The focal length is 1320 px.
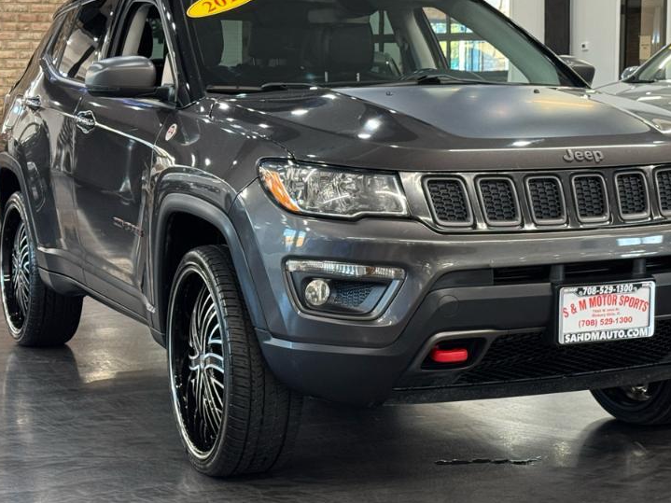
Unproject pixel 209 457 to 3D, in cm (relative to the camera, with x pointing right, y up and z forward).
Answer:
(-39, -64, 412)

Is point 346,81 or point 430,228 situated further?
point 346,81

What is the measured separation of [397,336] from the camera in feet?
11.6

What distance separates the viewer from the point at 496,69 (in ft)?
16.2

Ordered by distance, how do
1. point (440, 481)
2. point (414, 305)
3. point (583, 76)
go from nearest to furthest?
point (414, 305) < point (440, 481) < point (583, 76)

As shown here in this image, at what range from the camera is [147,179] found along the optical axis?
4436 mm

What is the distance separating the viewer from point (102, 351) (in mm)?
6339

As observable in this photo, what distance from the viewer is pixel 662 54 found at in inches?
450

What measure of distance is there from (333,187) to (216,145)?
526 millimetres

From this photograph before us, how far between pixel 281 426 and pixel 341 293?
56cm

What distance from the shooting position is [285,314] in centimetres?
362

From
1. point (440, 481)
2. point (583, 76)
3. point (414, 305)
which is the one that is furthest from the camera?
point (583, 76)

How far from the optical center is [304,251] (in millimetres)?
3564

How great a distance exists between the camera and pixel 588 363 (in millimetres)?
3819

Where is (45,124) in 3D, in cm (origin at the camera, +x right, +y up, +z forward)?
(-123, 54, 563)

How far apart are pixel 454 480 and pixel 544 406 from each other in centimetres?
103

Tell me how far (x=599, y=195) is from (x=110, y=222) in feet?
6.33

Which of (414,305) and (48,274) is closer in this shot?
(414,305)

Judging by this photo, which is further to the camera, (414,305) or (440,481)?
(440,481)

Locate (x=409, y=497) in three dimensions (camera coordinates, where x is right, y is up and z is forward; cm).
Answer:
(22, -74, 397)

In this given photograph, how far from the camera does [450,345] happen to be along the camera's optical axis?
360 centimetres

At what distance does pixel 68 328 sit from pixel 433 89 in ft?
9.00

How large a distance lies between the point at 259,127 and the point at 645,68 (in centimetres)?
808
